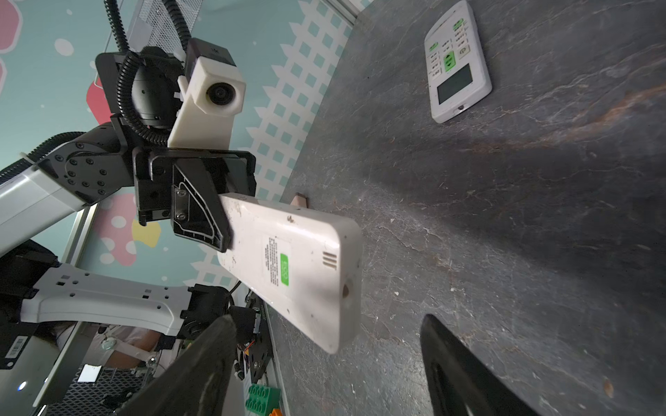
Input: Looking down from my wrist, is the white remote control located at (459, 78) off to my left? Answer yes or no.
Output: No.
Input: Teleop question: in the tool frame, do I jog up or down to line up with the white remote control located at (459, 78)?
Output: Move up.
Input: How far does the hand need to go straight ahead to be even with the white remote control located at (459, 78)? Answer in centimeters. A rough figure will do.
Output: I'd say 20 centimeters.
